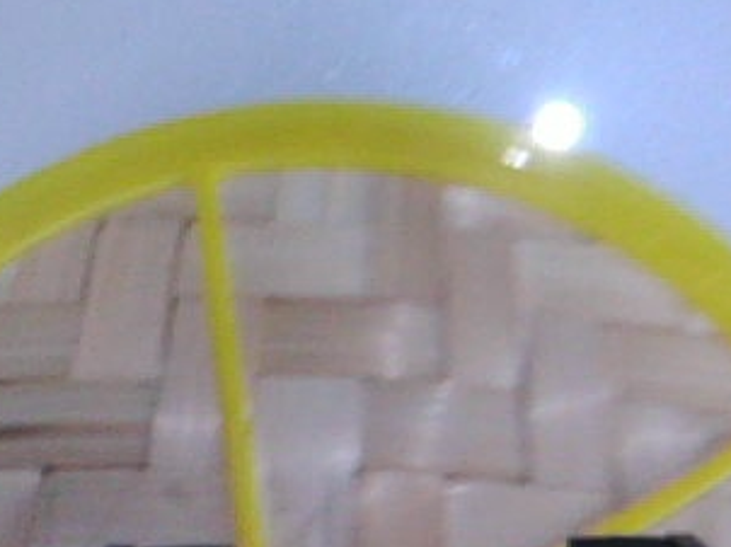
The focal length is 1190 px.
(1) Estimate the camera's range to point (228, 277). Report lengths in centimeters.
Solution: 20.0 cm
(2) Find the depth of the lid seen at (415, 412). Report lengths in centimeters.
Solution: 18.7 cm
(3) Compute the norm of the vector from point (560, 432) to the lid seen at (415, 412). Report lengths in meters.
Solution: 0.023 m
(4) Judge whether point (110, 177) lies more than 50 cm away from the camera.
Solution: no
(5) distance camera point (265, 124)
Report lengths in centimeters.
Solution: 21.5 cm
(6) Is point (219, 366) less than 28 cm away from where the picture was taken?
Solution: yes
